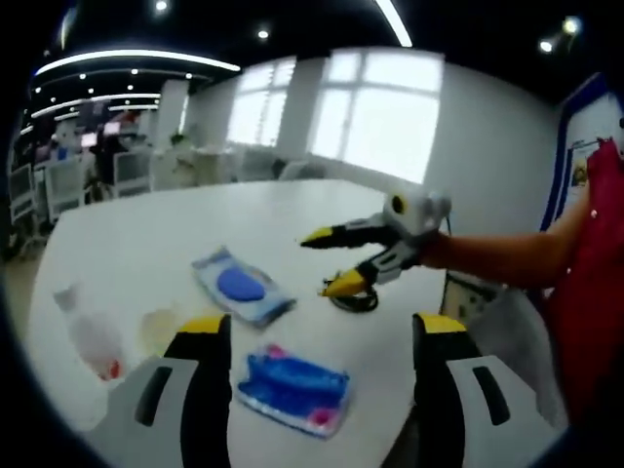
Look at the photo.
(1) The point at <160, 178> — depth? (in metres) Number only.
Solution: 2.139
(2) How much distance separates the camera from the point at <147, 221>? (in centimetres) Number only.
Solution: 50.6
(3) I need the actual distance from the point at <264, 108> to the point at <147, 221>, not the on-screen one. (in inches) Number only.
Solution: 140.6
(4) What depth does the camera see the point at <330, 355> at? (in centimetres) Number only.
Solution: 27.8
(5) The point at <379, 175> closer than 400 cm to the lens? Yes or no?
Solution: Yes
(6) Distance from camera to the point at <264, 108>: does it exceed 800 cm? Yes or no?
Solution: No
